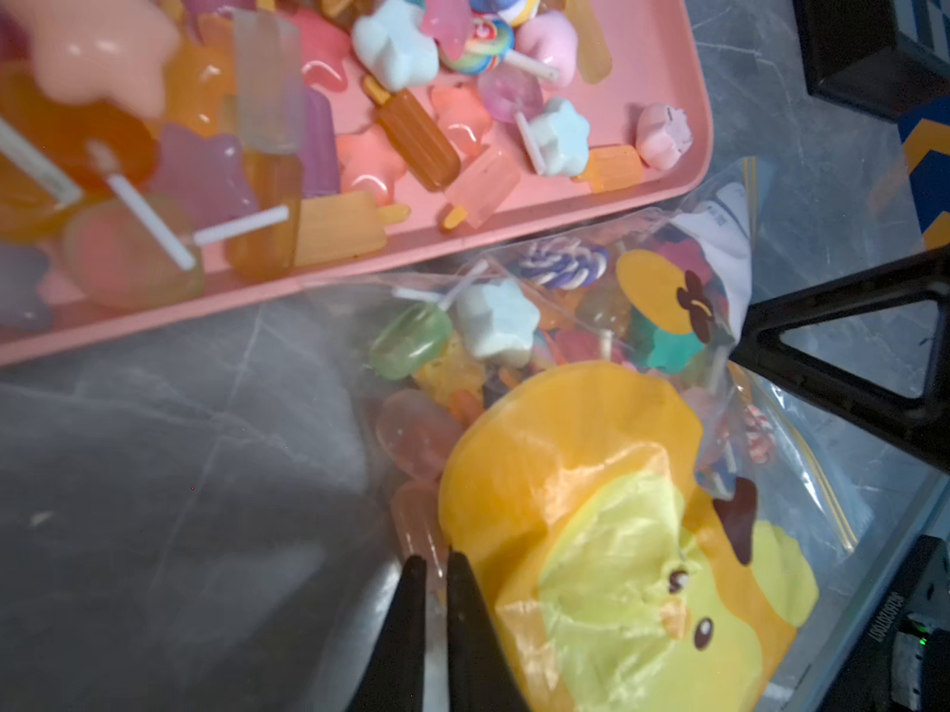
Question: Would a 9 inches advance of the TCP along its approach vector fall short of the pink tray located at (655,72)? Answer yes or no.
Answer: No.

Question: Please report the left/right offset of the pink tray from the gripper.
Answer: Best guess: 3.7 inches to the right.

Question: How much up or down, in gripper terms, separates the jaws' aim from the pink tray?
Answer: Moving 4.4 inches up aligns it.

